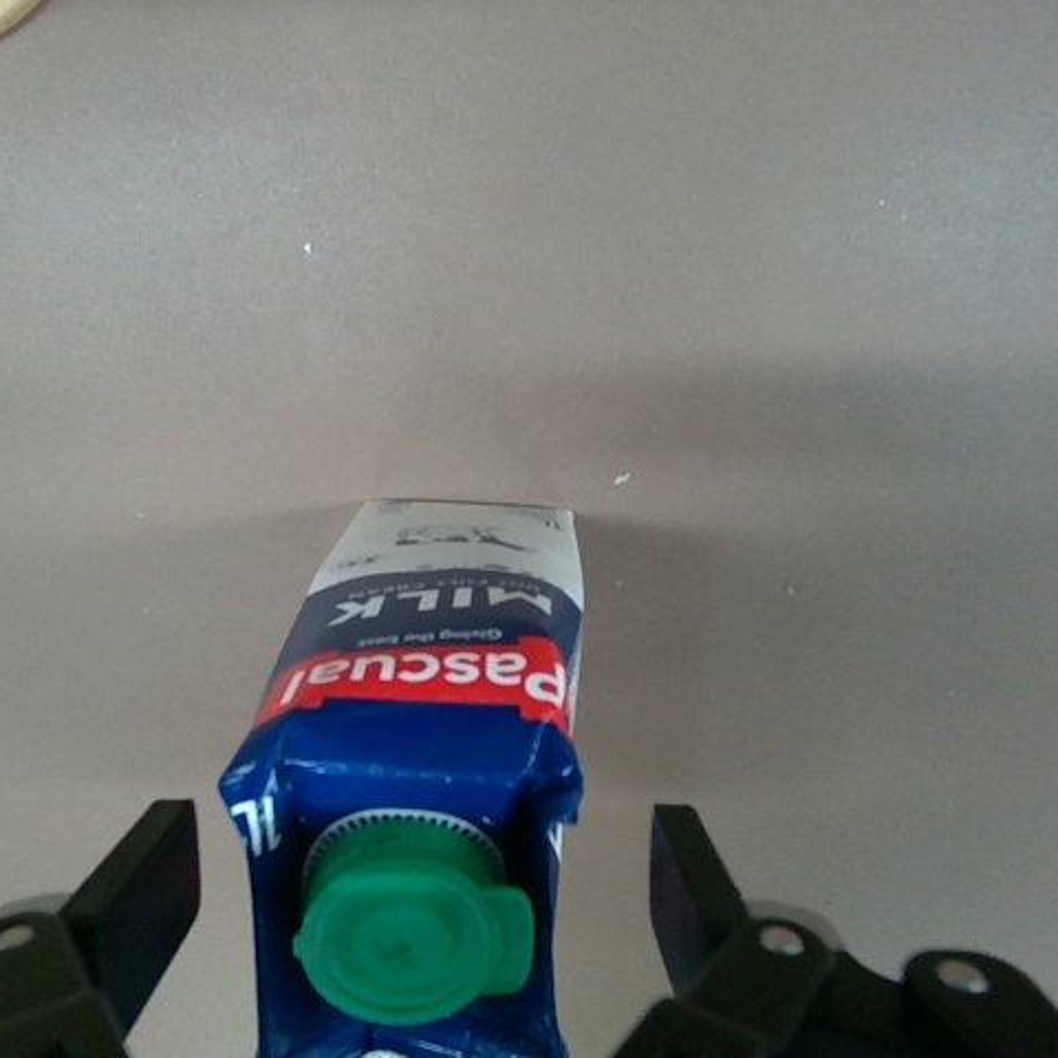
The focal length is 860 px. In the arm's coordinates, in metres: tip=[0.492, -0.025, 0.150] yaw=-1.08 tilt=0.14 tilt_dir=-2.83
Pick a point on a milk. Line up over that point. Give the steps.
Milk: pixel (424, 704)
Spot straight below the gripper: (422, 861)
Gap right in the picture ≈ 0.003 m
Gap up in the picture ≈ 0.040 m
Picture right, in the arm's axes = (cos(yaw), sin(yaw)) = (cos(-1.08), sin(-1.08)) = (0.471, -0.882)
Picture up, in the arm's axes = (-sin(yaw), cos(yaw)) = (0.882, 0.471)
Move = gap right × picture right + gap up × picture up = 0.003 × (0.471, -0.882) + 0.040 × (0.882, 0.471) = (0.037, 0.016) m
Goal = tip + move = (0.492, -0.025) + (0.037, 0.016) = (0.529, -0.009) m
Length of the move = √(0.037² + 0.016²) = 0.040 m
Lined up to begin with (within 0.02 m)? 0.040 ≥ 0.02, so no
